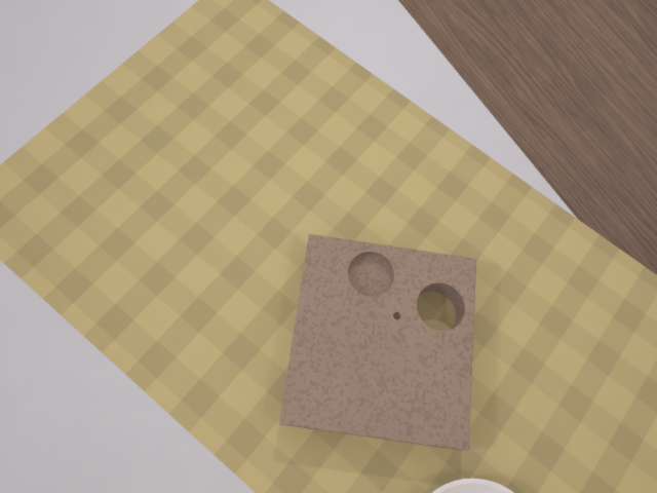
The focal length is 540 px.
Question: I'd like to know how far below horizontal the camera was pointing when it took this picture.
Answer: Roughly 70°

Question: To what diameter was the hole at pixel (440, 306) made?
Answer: Roughly 3 cm

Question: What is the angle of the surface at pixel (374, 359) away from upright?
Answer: Roughly 90°

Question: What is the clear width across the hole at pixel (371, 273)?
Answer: Roughly 3 cm

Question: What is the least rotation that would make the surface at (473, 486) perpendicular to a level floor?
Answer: Roughly 44°

